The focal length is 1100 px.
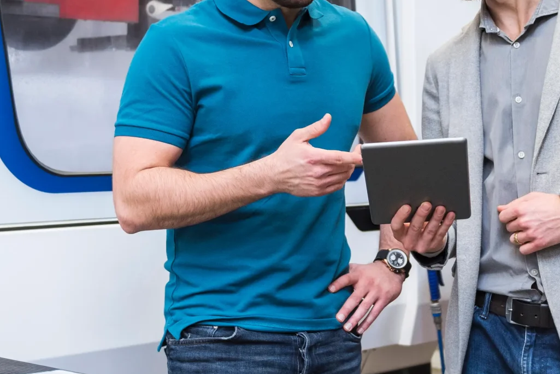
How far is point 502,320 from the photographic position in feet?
5.95

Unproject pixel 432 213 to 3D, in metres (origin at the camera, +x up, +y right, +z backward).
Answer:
(-0.04, 0.24, -1.74)

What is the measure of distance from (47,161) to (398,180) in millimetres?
759

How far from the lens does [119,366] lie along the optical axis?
219 cm

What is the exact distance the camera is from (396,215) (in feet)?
5.66

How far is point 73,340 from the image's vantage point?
82.3 inches

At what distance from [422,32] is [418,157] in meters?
1.34

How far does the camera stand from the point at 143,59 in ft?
5.88

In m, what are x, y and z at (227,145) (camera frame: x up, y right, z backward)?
(0.07, -0.09, -1.82)

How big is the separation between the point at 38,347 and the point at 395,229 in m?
0.71

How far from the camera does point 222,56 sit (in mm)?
1806

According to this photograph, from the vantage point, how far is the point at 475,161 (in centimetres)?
182

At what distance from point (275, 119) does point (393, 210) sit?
272 mm

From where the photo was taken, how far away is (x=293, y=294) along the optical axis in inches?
71.9

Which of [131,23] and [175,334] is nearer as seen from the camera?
[175,334]

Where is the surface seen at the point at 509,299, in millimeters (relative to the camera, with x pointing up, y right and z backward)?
(-181, 372, -1793)

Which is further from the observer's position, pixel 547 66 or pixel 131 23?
pixel 131 23

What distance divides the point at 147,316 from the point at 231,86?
2.03ft

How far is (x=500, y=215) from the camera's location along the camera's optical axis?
5.46 ft

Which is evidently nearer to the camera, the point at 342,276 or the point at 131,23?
the point at 342,276

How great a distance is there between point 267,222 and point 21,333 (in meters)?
0.51
